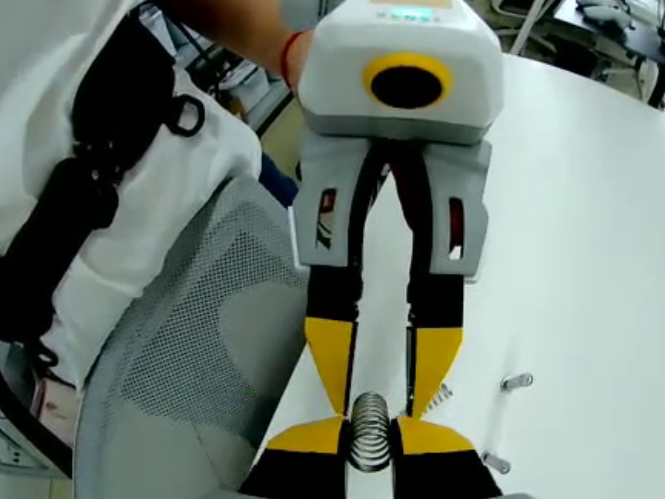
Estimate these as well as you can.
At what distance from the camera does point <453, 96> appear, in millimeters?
about 94 millimeters

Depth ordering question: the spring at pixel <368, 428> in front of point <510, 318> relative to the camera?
yes

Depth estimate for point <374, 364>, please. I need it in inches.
about 12.1 inches

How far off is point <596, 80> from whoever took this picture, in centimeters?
about 143.1 centimeters

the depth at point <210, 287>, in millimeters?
about 301 millimeters

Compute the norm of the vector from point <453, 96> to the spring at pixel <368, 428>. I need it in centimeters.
about 12.0 centimeters

